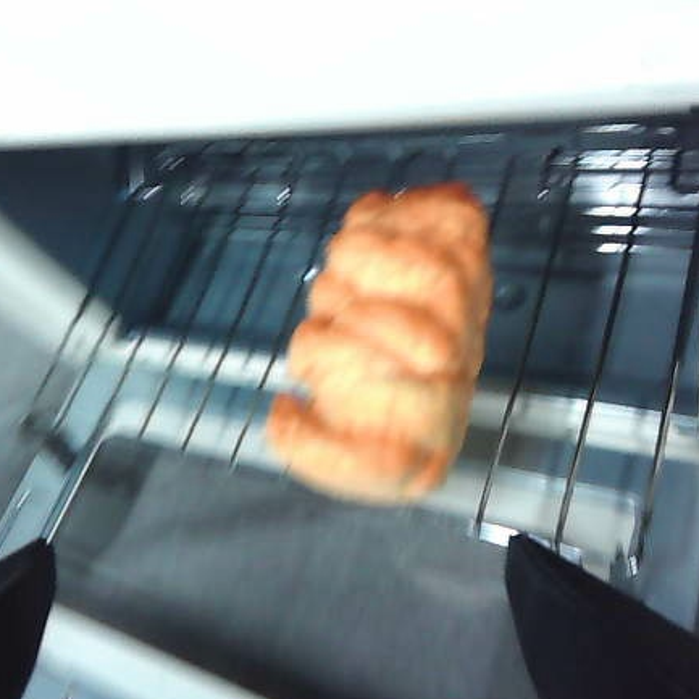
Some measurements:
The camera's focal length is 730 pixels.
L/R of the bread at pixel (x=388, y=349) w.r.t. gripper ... right
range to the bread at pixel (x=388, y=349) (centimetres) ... 21
